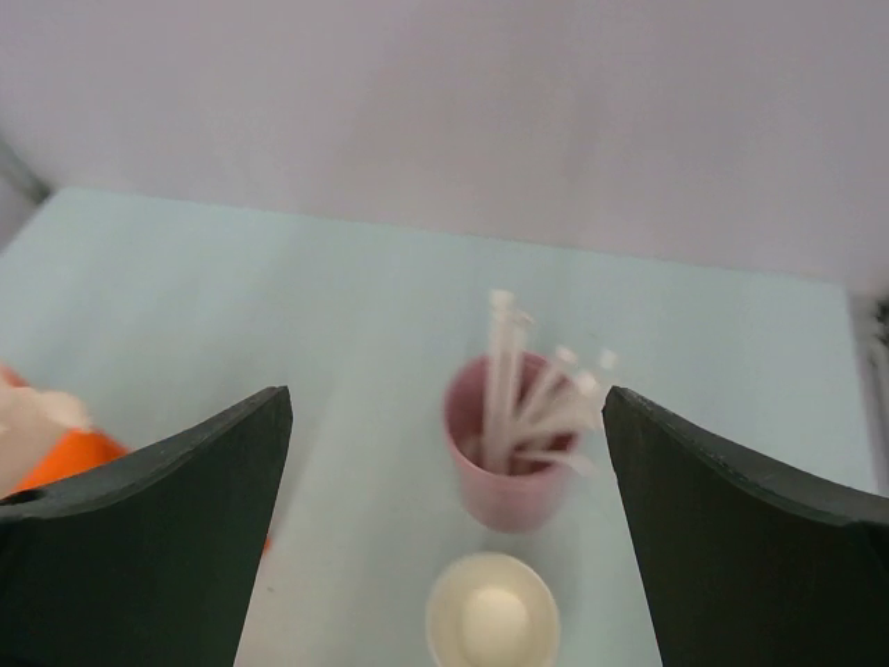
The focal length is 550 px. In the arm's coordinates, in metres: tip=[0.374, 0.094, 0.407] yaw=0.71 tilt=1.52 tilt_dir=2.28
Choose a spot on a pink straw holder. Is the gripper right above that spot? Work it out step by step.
Pink straw holder: at (510, 452)
Where the gripper would land: (493, 605)
Gap right in the picture ≈ 0.021 m
Gap up in the picture ≈ 0.113 m
Picture right, in the arm's axes = (cos(yaw), sin(yaw)) = (cos(0.71), sin(0.71)) = (0.758, 0.652)
Picture up, in the arm's axes = (-sin(yaw), cos(yaw)) = (-0.652, 0.758)
Move = gap right · picture right + gap up · picture up = 0.021 · (0.758, 0.652) + 0.113 · (-0.652, 0.758) = (-0.058, 0.099) m
New position = tip + move = (0.374, 0.094) + (-0.058, 0.099) = (0.316, 0.193) m
Length of the move = √((-0.058)² + 0.099²) = 0.115 m
Lined up (within 0.02 m)? 0.115 ≥ 0.02, so no
